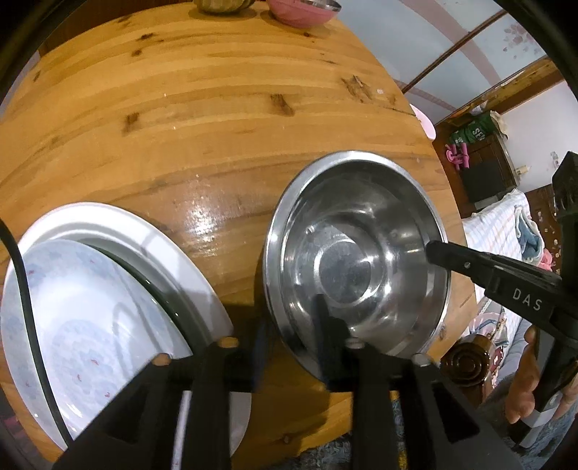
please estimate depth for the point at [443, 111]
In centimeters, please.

Depth: 120.1 cm.

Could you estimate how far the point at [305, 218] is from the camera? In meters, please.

It's 0.151 m away.

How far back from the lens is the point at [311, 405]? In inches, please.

Somewhere near 5.7 in.

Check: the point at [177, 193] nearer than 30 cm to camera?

yep

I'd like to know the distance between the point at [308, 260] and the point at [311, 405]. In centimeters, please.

Around 12.0 cm, point to point.

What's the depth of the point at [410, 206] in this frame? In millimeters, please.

Roughly 157 mm from the viewpoint.

